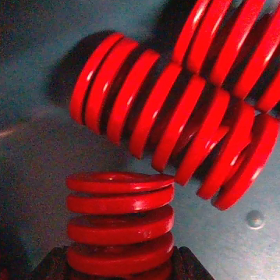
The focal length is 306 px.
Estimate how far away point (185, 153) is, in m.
0.075
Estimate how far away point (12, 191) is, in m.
0.113
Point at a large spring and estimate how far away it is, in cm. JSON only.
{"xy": [121, 229], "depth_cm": 7.2}
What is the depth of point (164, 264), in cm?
7.7
